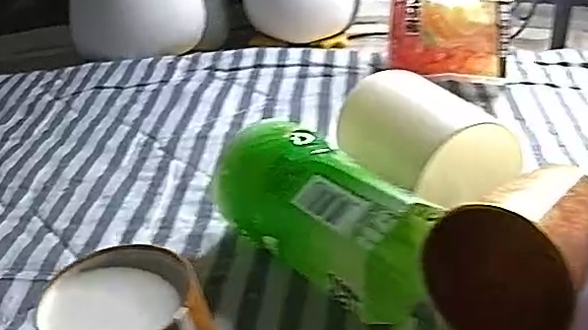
is the green bottle closer to the camera than the orange package or farther? one word please
Closer.

From the camera's view, does the orange package sit to the right or to the left of the green bottle?
Right.

Toward the orange package in the image: is the green bottle moved up or down?
Up.

